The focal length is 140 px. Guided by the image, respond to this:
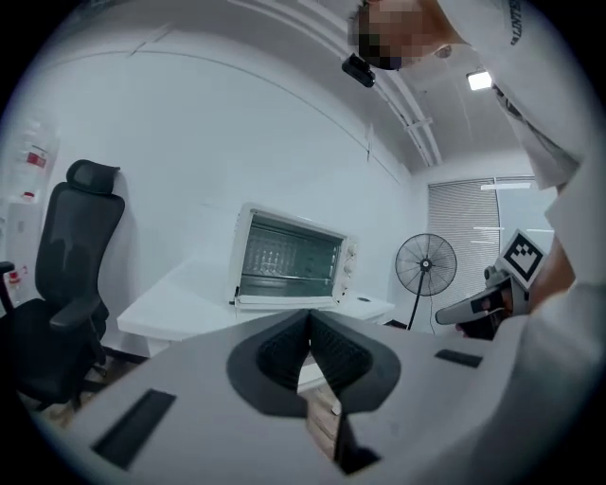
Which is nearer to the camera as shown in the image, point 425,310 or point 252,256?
point 252,256

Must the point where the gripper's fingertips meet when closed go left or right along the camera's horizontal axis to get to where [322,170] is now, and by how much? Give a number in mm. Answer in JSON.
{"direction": "right", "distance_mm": 124}

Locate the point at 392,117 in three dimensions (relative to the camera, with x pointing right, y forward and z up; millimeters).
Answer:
(1521, 1815, 2146)

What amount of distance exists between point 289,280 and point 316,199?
0.667 metres

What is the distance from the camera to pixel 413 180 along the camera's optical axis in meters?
2.076

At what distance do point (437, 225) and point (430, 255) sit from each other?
2.168 feet

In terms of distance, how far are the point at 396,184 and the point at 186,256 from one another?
7.879 feet

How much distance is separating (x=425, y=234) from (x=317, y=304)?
1.897 meters

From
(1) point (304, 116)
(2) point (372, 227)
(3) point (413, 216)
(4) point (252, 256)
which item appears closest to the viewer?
(4) point (252, 256)

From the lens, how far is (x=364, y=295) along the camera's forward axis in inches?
27.30

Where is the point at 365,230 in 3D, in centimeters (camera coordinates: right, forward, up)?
(59.8, 137.8, 9.4)

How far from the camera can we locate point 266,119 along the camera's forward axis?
792mm

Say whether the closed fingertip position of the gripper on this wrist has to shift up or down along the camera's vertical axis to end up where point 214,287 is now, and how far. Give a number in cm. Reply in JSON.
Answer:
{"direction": "down", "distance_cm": 10.7}

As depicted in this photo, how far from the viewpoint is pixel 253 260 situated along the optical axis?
56.1cm

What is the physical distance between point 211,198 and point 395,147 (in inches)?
100.84

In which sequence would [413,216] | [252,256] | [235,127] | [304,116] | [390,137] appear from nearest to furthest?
[252,256]
[235,127]
[304,116]
[390,137]
[413,216]

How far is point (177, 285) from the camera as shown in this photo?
33.5 centimetres

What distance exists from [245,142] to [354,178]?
0.988 metres

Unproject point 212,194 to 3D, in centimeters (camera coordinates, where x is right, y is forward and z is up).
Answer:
(-50.4, 67.5, 24.6)

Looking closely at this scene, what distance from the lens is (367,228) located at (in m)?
1.407

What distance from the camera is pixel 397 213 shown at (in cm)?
179.1

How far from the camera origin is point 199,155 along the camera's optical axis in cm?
61.1

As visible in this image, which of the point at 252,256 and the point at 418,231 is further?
the point at 418,231

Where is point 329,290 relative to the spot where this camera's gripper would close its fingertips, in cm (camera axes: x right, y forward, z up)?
(7.8, 39.5, -13.2)

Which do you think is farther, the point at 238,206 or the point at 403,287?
the point at 403,287

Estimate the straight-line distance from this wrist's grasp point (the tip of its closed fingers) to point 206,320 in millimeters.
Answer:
272

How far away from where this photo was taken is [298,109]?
91.4 cm
